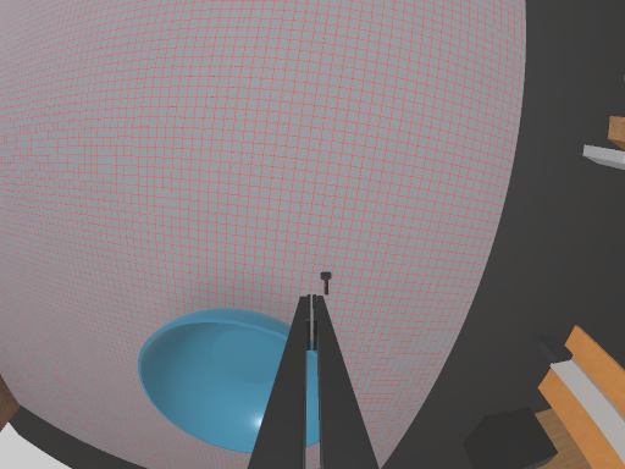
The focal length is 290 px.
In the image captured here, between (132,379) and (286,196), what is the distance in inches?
12.48

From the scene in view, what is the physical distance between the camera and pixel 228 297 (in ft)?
0.83

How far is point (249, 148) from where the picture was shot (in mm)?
212

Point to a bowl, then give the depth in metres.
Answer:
(221, 374), 0.282 metres

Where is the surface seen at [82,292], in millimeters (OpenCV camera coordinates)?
(-263, 66, 256)

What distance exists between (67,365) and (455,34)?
62.5 cm

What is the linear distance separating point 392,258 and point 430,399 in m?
1.65

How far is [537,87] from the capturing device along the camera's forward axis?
0.88 meters

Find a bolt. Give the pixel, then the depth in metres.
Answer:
(326,279), 0.238 metres

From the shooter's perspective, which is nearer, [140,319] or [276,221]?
[276,221]

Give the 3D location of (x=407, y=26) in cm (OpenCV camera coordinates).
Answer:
(7.4, -16.4, 18.0)

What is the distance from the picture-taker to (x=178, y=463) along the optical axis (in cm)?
37.8

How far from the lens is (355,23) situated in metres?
0.18

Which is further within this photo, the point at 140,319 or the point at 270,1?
the point at 140,319

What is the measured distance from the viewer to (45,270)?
0.25 metres

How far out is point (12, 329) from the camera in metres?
0.29

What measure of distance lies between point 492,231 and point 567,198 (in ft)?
4.46

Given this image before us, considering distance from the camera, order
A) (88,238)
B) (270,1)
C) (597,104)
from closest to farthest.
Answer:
(270,1), (88,238), (597,104)

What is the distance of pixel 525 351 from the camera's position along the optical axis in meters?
1.34
